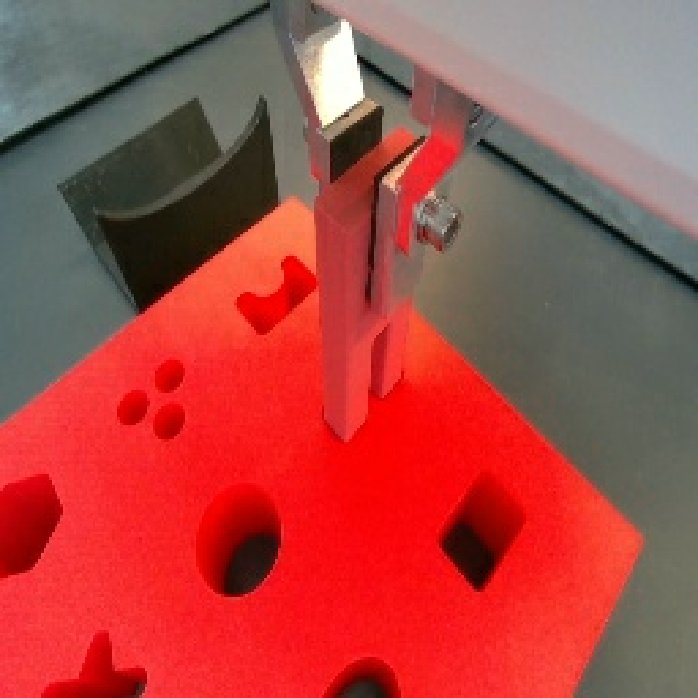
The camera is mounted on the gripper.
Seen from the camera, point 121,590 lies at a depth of 17 centimeters.
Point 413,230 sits 11 centimeters from the camera.
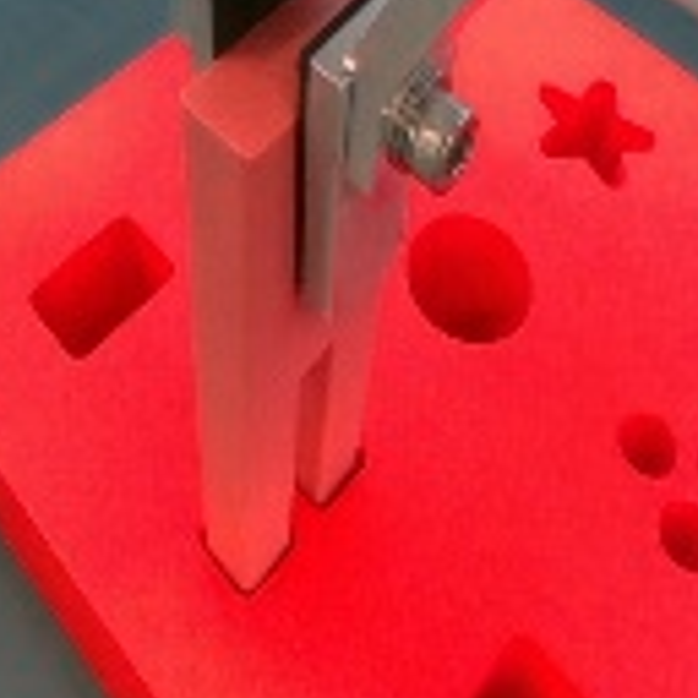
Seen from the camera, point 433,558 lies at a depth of 20 centimeters.
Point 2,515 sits 23 centimeters from the camera.
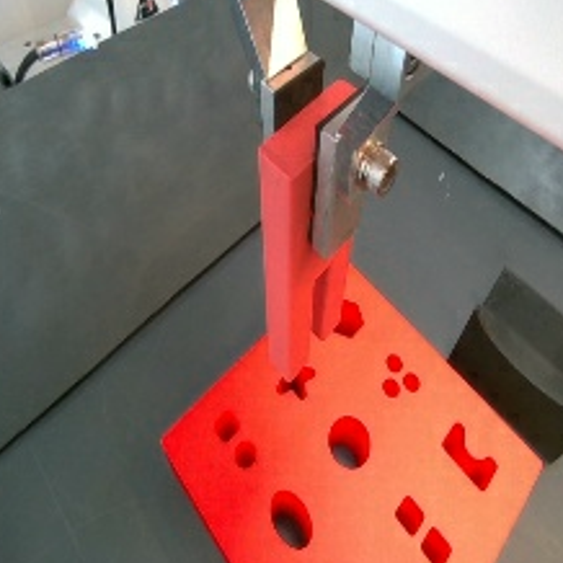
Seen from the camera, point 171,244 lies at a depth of 45 centimeters.
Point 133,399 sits 40 centimeters from the camera.
